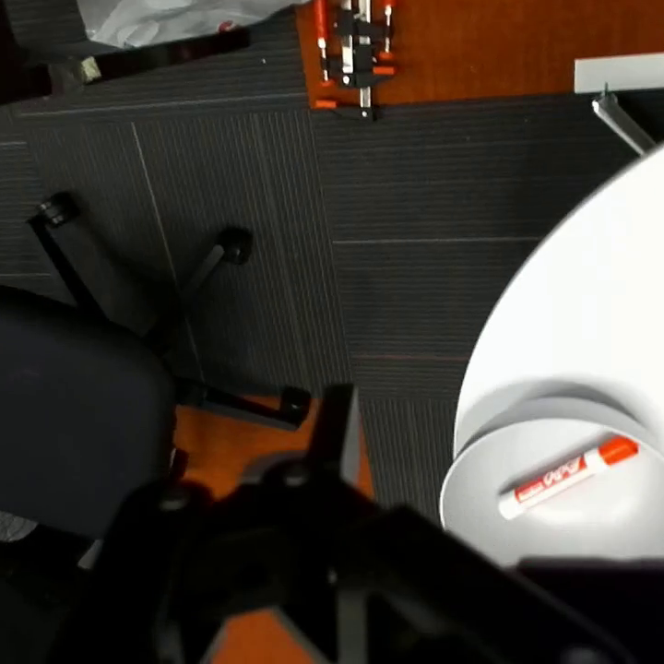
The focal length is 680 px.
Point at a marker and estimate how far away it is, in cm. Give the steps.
Position in the image: (583, 467)
Endpoints: (500, 510), (632, 441)
Apparent size = sqrt((632 - 500)^2 + (510 - 441)^2) = 149 px
Actual size: about 11.3 cm
Depth = focal length * actual size / apparent size = 680 * 11.3 / 149 = 51.6 cm
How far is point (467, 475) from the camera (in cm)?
48.4
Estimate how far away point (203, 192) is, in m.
1.286
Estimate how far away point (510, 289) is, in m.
0.459
